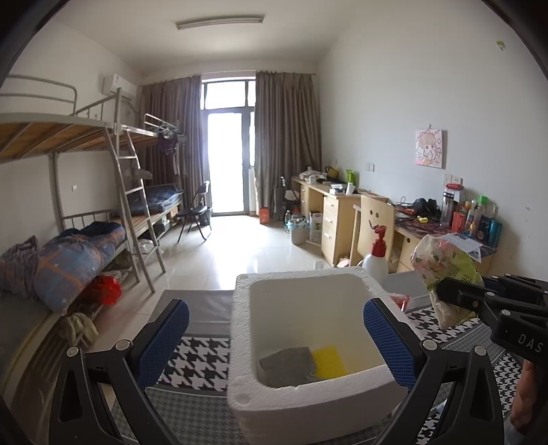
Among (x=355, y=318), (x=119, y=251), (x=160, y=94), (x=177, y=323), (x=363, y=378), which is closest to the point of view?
(x=177, y=323)

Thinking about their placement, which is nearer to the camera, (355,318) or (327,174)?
(355,318)

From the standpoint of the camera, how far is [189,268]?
2.062 metres

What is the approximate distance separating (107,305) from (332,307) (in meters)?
1.905

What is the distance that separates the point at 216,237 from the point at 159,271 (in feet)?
3.525

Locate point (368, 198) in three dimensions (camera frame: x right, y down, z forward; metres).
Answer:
(0.584, -0.252, 1.220)

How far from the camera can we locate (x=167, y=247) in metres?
2.533

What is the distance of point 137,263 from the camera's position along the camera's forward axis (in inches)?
74.67

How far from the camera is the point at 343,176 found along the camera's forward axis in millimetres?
2809

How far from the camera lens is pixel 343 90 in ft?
7.634

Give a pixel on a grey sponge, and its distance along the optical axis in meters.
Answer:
(286, 366), 0.240 meters

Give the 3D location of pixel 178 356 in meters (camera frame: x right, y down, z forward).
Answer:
(-0.169, 0.205, 0.297)

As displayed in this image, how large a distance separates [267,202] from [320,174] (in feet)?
3.701

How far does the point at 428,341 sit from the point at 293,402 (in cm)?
9.3

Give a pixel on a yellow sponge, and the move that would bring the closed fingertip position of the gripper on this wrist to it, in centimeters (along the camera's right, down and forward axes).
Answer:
[329,361], offset (7.4, 13.5, 11.7)

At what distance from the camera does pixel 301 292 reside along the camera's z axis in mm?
259

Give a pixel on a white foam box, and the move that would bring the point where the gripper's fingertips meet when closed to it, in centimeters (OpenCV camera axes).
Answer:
(308, 404), offset (2.2, 7.3, -2.6)

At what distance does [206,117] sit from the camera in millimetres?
3205

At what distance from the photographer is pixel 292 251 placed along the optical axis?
248.1 centimetres

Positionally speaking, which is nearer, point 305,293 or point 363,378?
point 363,378
